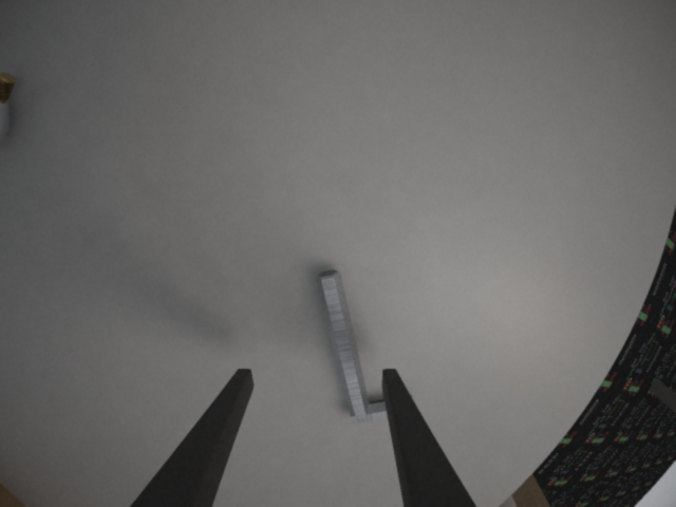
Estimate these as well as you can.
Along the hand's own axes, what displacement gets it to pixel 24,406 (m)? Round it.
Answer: 0.28 m to the left, then 0.10 m down, then 0.02 m forward
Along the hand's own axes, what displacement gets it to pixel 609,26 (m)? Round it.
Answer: 0.16 m to the right, then 0.17 m up, then 0.02 m forward
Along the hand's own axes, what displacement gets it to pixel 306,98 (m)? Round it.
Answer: 0.00 m to the left, then 0.10 m up, then 0.02 m forward
